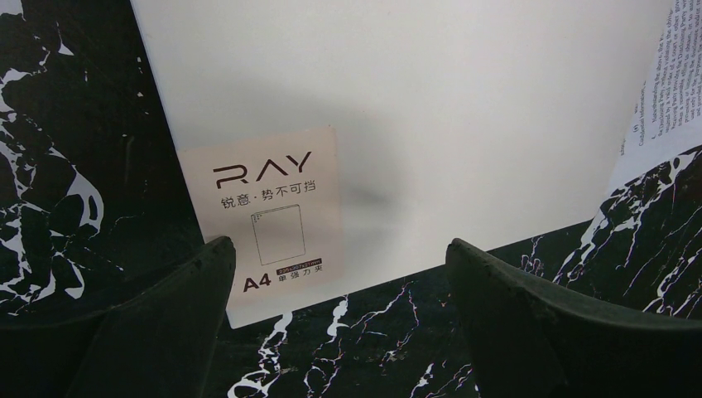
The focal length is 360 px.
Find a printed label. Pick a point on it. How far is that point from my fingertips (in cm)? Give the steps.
Where the fingertips would meet: pixel (338, 245), depth ≈ 14.9 cm
Printed label: pixel (262, 182), depth ≈ 14.9 cm
Forward = object depth − fingertip depth = 14.9 − 14.9 = 0.0 cm
Right of the fingertips ≈ -3.2 cm
Down from the fingertips ≈ -2.6 cm
Total distance = √(forward² + right² + down²) = √(0.0² + (-3.2)² + (-2.6)²) = 4.1 cm
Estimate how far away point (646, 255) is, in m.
0.281
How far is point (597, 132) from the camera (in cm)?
19.8
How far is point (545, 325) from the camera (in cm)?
7.8
